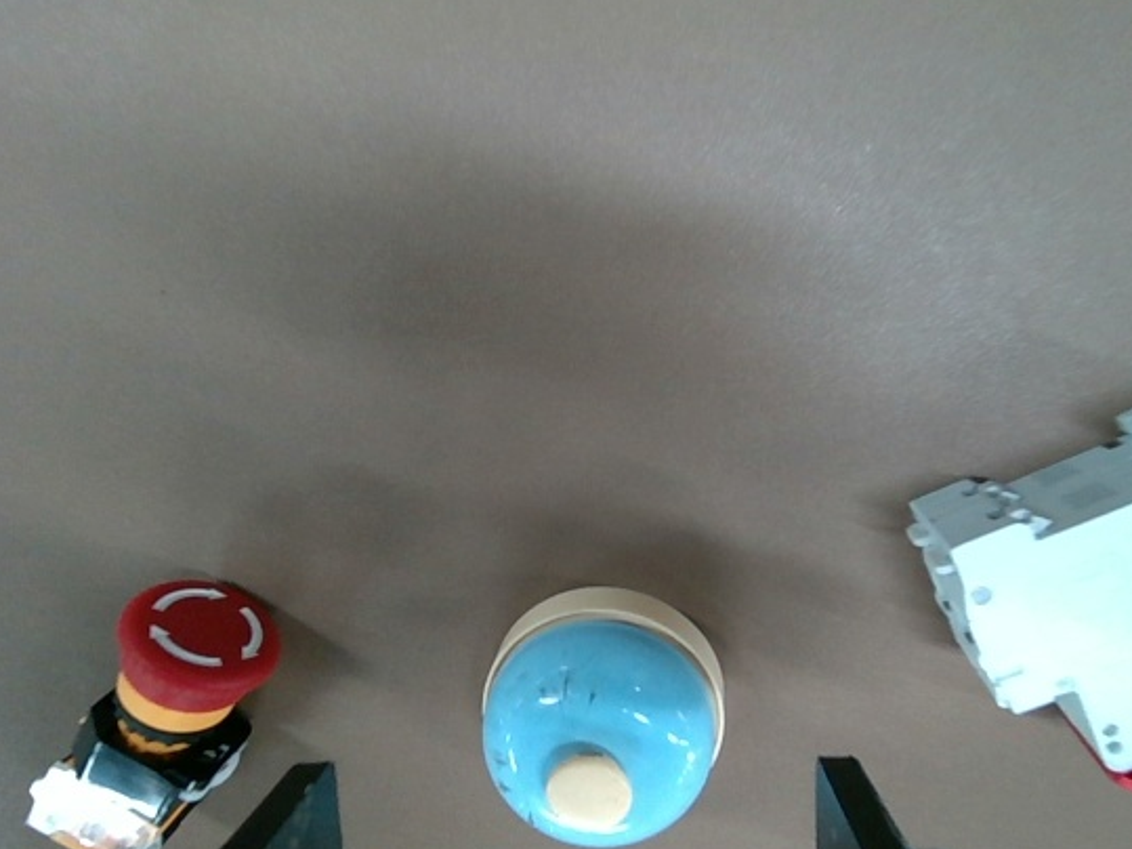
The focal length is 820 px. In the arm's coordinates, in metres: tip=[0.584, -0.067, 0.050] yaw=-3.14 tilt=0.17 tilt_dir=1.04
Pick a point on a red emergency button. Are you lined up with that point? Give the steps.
Red emergency button: pixel (175, 686)
Spot straight below the gripper: (590, 717)
Gap right in the picture ≈ -0.099 m
Gap up in the picture ≈ 0.004 m
Picture right, in the arm's axes = (cos(yaw), sin(yaw)) = (cos(-3.14), sin(-3.14)) = (-1.000, -0.002)
Picture up, in the arm's axes = (-sin(yaw), cos(yaw)) = (0.002, -1.000)
Move = gap right × picture right + gap up × picture up = -0.099 × (-1.000, -0.002) + 0.004 × (0.002, -1.000) = (0.099, -0.004) m
Goal = tip + move = (0.584, -0.067) + (0.099, -0.004) = (0.683, -0.071) m
Length of the move = √(0.099² + (-0.004)²) = 0.099 m
Lined up (within 0.02 m)? 0.099 ≥ 0.02, so no
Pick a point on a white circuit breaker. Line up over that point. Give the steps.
White circuit breaker: pixel (1130, 591)
Spot straight below the gripper: (590, 717)
Gap right in the picture ≈ 0.114 m
Gap up in the picture ≈ 0.034 m
Picture right, in the arm's axes = (cos(yaw), sin(yaw)) = (cos(-3.14), sin(-3.14)) = (-1.000, -0.002)
Picture up, in the arm's axes = (-sin(yaw), cos(yaw)) = (0.002, -1.000)
Move = gap right × picture right + gap up × picture up = 0.114 × (-1.000, -0.002) + 0.034 × (0.002, -1.000) = (-0.114, -0.034) m
Goal = tip + move = (0.584, -0.067) + (-0.114, -0.034) = (0.470, -0.101) m
Length of the move = √((-0.114)² + (-0.034)²) = 0.119 m
Lined up before the move (within 0.02 m)? 0.119 ≥ 0.02, so no
